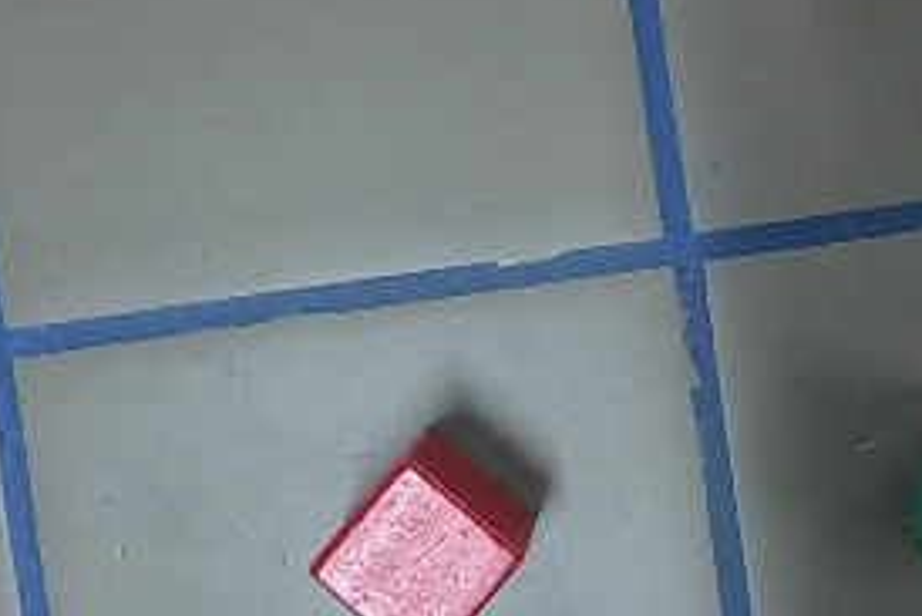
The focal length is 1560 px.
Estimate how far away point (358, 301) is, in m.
0.532
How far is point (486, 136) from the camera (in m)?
0.528
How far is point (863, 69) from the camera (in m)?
0.521
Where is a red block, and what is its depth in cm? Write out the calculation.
Location: (422, 560)
Opposite edges: (367, 497), (488, 599)
Size in pixels = sqrt((488 - 367)^2 + (599 - 497)^2) = 158 px
Actual size: about 4.9 cm
Depth = focal length * actual size / size in pixels = 1560 * 4.9 / 158 = 48.4 cm
